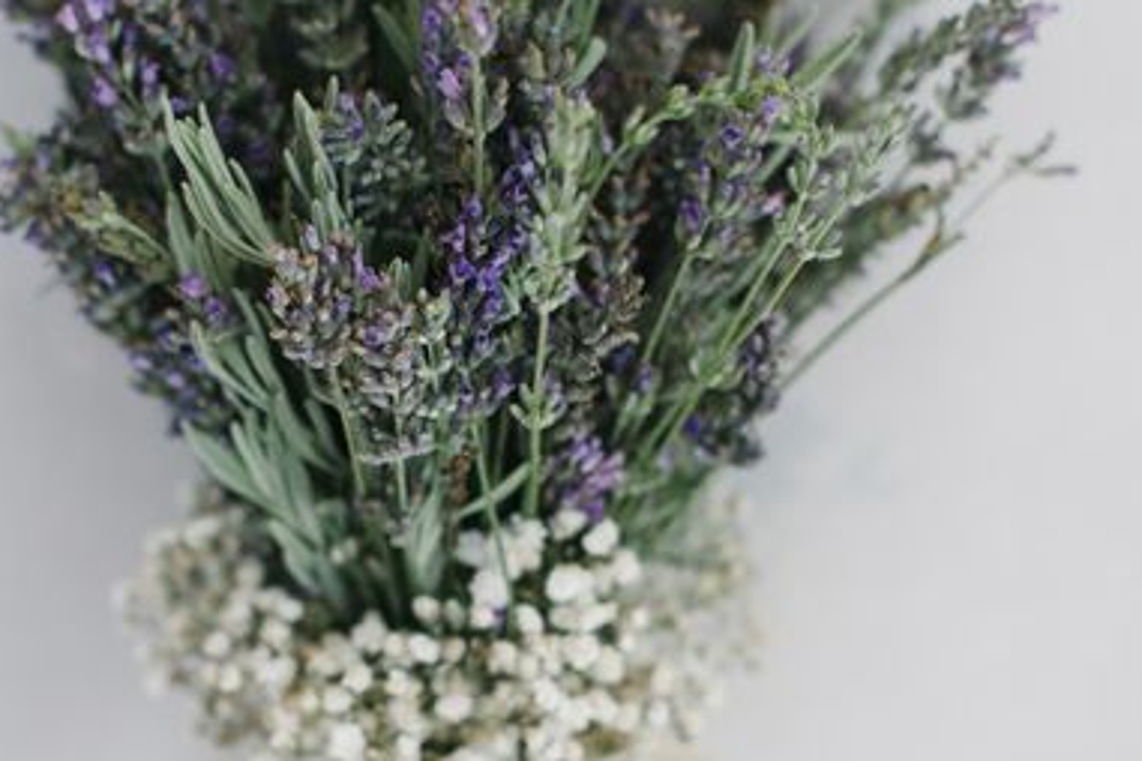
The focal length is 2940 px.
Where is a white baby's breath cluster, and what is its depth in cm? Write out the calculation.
Position in the image: (451, 675)
Opposite edges: (151, 675), (726, 669)
Apparent span = √((726 - 151)² + (675 - 669)²) = 575 px
Actual span ≈ 11.5 cm
Depth = focal length × actual span / apparent span = 2940 × 11.5 / 575 = 58.8 cm
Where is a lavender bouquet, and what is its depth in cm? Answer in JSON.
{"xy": [469, 316], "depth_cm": 52.4}
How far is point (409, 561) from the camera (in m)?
0.577
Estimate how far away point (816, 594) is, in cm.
67.3
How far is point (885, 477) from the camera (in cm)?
65.9
